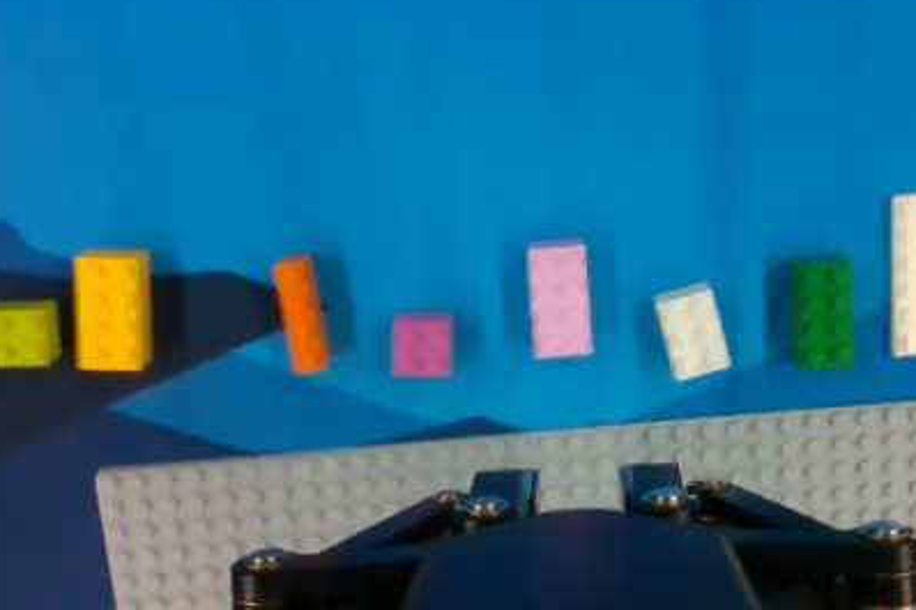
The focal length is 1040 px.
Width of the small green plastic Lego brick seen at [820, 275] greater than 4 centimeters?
No.

